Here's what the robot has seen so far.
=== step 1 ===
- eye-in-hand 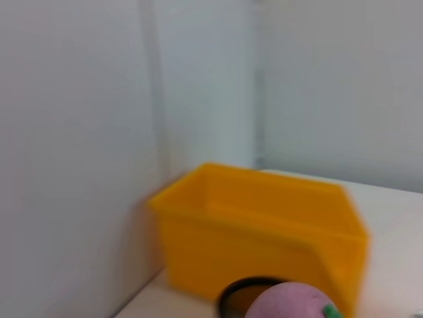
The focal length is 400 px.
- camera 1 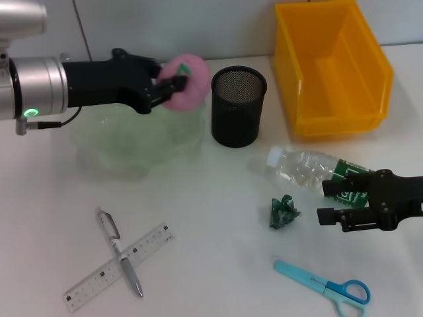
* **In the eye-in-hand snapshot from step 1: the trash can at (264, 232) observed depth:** 15 inches
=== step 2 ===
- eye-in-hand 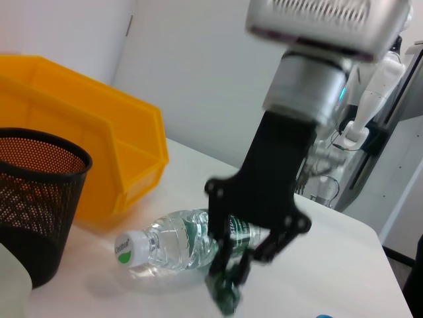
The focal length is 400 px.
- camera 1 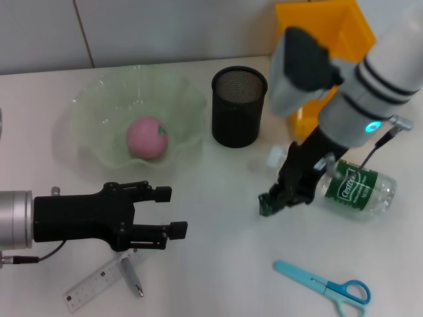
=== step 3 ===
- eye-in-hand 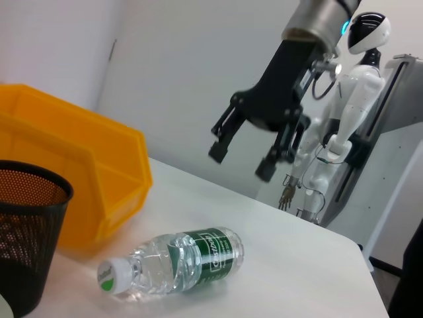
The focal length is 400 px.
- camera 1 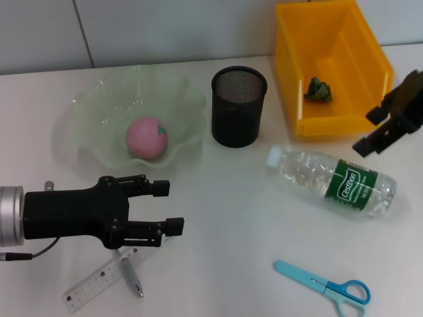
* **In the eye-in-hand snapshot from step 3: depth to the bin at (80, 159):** 16 inches
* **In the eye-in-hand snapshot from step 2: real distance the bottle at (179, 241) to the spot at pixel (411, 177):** 75 inches
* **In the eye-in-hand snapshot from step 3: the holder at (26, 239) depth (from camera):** 12 inches
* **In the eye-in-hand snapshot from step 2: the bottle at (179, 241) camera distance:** 15 inches
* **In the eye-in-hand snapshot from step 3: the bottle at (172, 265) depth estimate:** 16 inches
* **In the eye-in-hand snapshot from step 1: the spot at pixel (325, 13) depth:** 28 inches
